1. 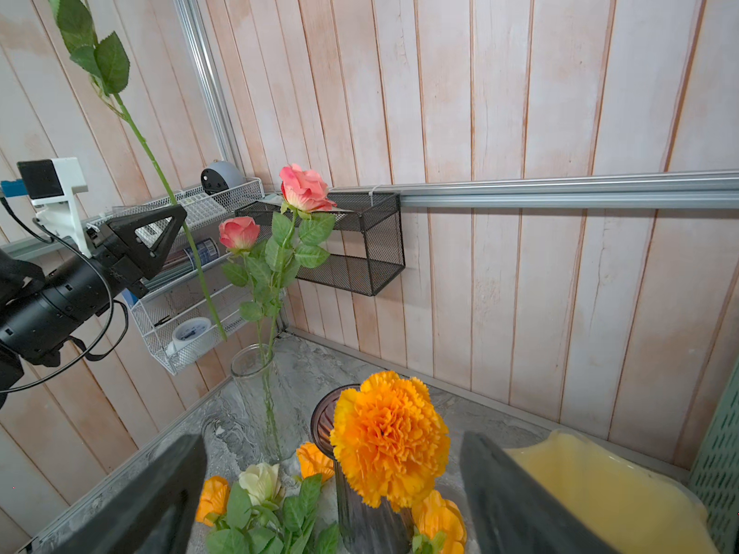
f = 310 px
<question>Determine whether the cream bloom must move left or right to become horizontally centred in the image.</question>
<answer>right</answer>
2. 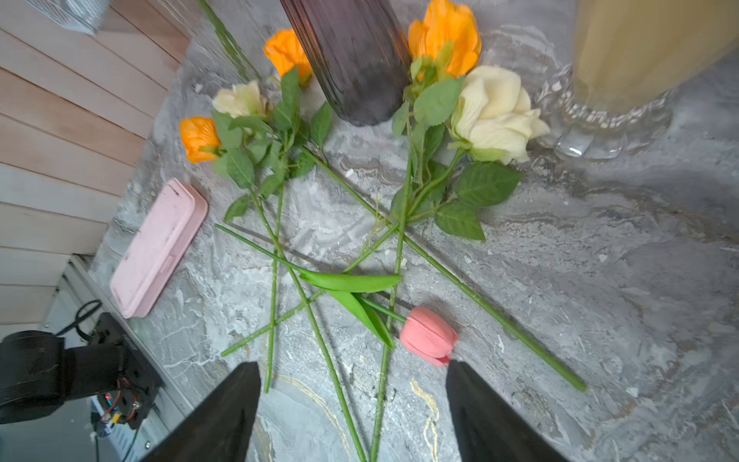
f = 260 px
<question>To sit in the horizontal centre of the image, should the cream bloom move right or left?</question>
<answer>left</answer>
